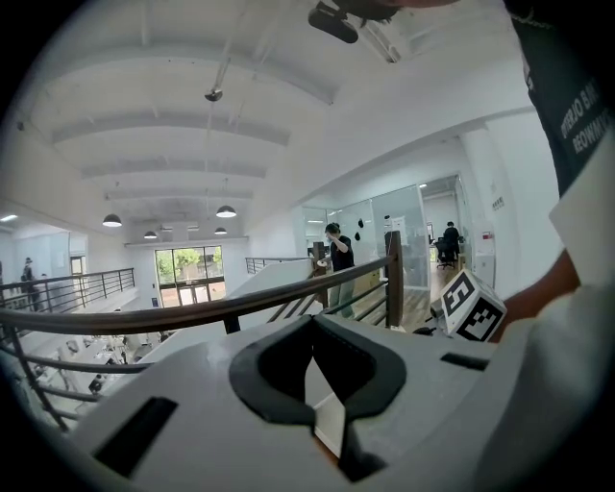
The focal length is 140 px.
**Question:** Along the viewing direction, how far away is the spot at pixel <178, 185> in feet?
**Answer:** 12.2

**Question:** distance camera the spot at pixel <207, 250>
(in feet)
**Answer:** 19.1

**Question:** Okay, how far behind the spot at pixel <417, 273> does the spot at pixel <247, 205> sit in feet?
**Answer:** 9.9

**Question:** Pick the nearer of the spot at pixel <210, 236> and the spot at pixel <294, 137>.
**Answer:** spot at pixel <294, 137>

**Question:** Can you tell if the spot at pixel <280, 168> is more than 4.9 feet away from the camera? Answer yes or no.
**Answer:** Yes

**Question:** What's the 3D distance the spot at pixel <247, 205> to the spot at pixel <280, 168> in feet?
**Answer:** 10.2

